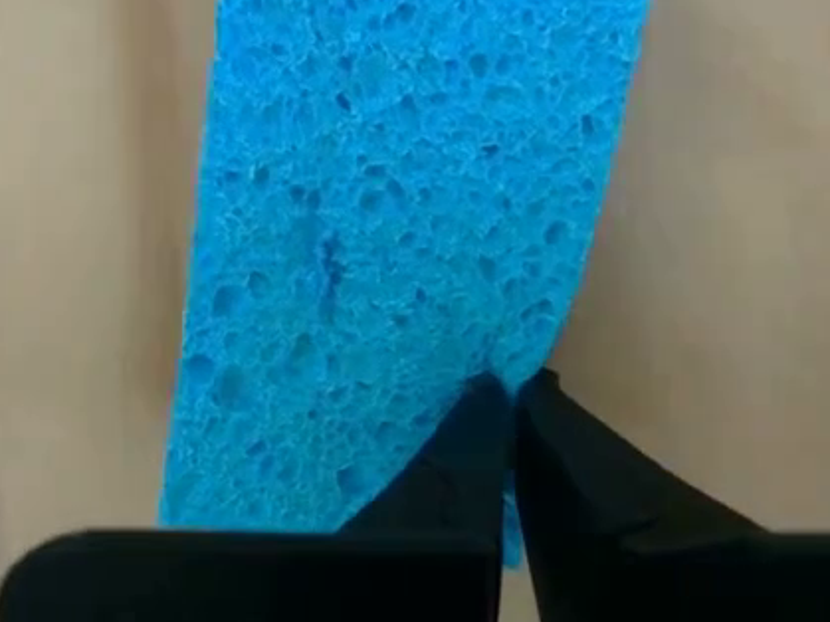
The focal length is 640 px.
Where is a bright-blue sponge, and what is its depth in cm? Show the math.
Pixel: (428, 48)
Edges: (198, 203), (587, 248)
Apparent size = sqrt((587 - 198)^2 + (248 - 203)^2) = 392 px
Physical size ≈ 6.0 cm
Distance from the camera = focal length * physical size / apparent size = 640 * 6.0 / 392 = 9.8 cm
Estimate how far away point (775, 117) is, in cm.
10.2
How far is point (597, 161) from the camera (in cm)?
9.8
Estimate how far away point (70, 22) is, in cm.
11.0
